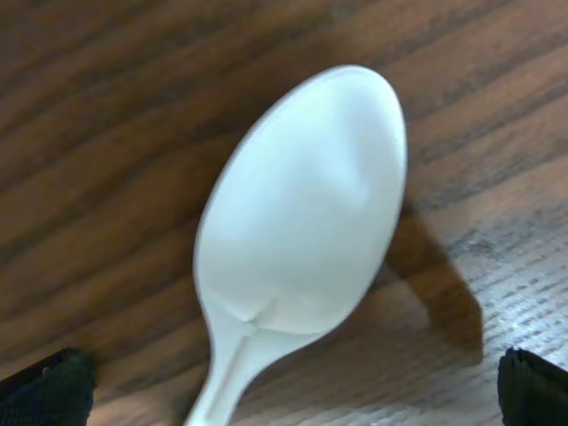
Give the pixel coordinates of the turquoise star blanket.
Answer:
not found
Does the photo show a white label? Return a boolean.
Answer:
false
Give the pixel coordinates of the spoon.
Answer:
(308, 206)
